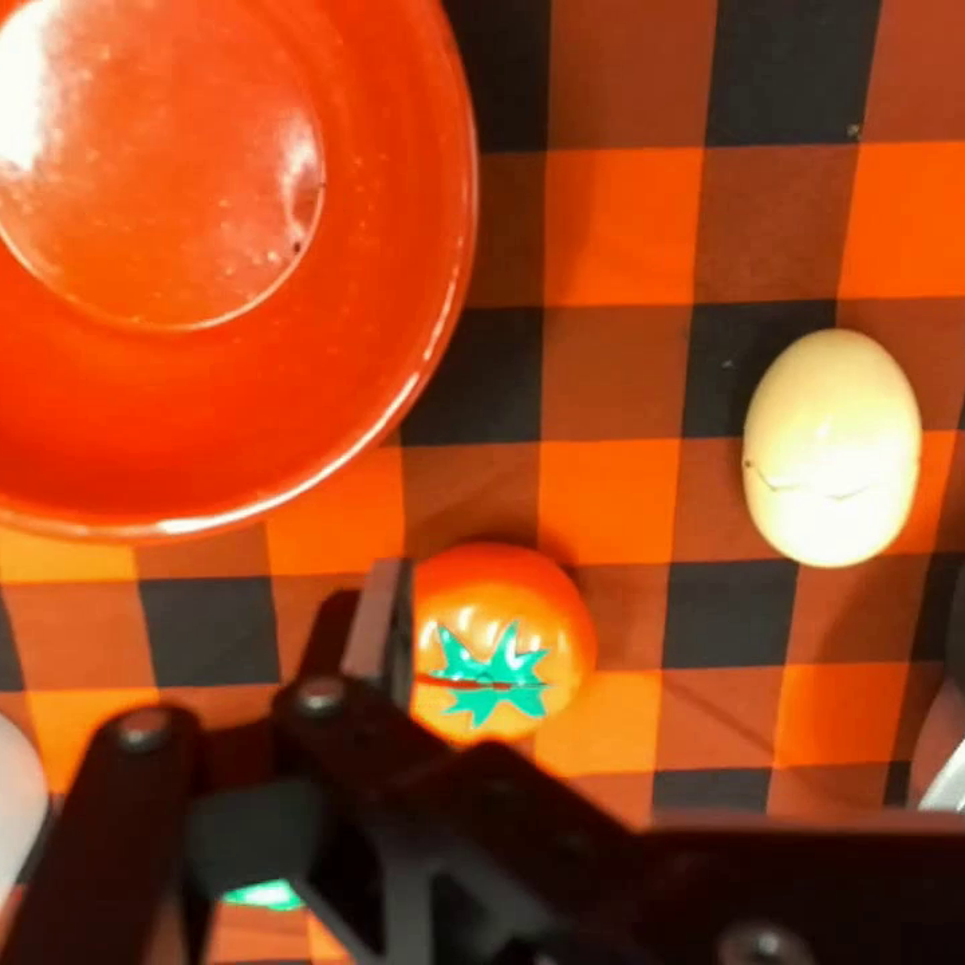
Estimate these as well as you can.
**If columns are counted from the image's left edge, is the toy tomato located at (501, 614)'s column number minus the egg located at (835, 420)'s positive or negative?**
negative

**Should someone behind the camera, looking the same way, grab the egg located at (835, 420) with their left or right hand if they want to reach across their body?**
left

